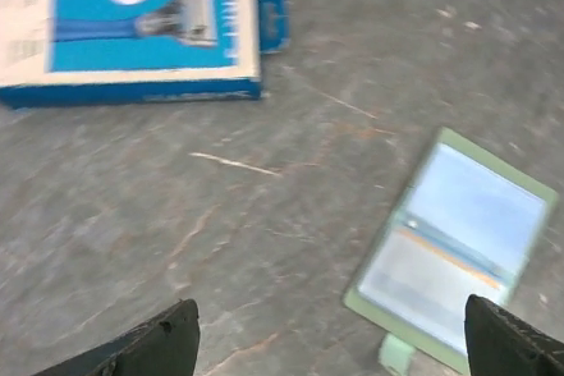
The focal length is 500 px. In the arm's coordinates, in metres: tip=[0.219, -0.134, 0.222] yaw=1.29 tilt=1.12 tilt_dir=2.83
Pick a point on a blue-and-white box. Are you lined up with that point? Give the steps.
Blue-and-white box: at (97, 26)
Where the gripper would land if it went straight down: (314, 351)
Gap right in the image ≈ -0.162 m
Gap up in the image ≈ 0.230 m
Image right, in the arm's axes = (cos(yaw), sin(yaw)) = (cos(1.29), sin(1.29)) = (0.277, 0.961)
Image up, in the arm's axes = (-sin(yaw), cos(yaw)) = (-0.961, 0.277)
Move = gap right × image right + gap up × image up = -0.162 × (0.277, 0.961) + 0.230 × (-0.961, 0.277) = (-0.266, -0.092) m
Target = tip + move = (0.219, -0.134) + (-0.266, -0.092) = (-0.047, -0.226) m
Length of the move = √((-0.266)² + (-0.092)²) = 0.281 m
Lined up (within 0.02 m)? 0.281 ≥ 0.02, so no
